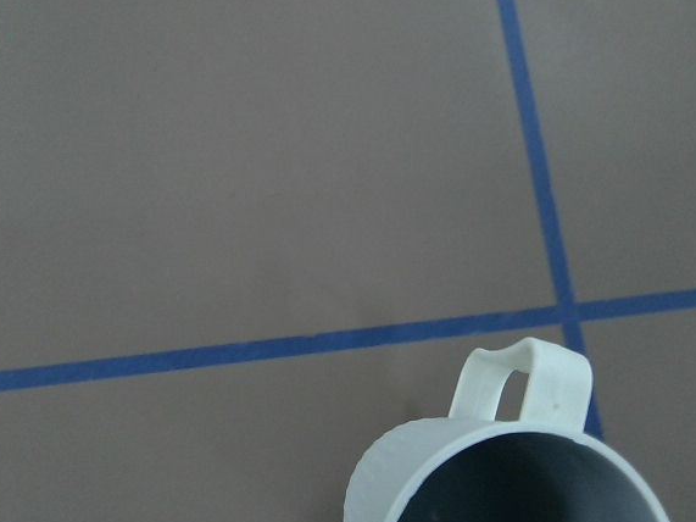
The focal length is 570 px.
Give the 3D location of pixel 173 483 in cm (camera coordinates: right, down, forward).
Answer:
(-8.3, 10.6, 26.7)

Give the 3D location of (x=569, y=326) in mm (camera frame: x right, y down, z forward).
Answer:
(114, 34, 294)

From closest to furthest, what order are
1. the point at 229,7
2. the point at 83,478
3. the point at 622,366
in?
the point at 83,478 → the point at 622,366 → the point at 229,7

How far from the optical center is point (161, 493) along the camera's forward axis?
0.873ft

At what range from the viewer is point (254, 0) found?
0.32 metres

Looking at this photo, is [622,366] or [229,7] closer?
[622,366]

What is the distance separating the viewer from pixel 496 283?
0.30 metres

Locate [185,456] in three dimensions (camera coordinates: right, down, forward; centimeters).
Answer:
(-7.8, 9.4, 27.0)

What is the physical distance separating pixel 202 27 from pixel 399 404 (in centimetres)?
22.6

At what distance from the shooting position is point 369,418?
0.28m

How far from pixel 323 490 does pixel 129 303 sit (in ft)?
0.44

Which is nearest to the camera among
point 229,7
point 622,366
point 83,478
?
point 83,478

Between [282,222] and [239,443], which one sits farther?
[282,222]

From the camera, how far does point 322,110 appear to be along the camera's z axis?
0.31 metres

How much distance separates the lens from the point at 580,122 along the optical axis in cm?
31.5

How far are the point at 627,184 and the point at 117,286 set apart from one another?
0.27 metres

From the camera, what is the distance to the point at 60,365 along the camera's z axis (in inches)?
10.75

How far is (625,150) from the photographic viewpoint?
0.31 m

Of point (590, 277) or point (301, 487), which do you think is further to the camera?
point (590, 277)

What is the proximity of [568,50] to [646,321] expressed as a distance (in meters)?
0.15

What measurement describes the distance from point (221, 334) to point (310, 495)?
8.9 cm

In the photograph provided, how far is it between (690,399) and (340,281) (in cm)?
18.8

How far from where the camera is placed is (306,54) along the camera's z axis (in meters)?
0.31
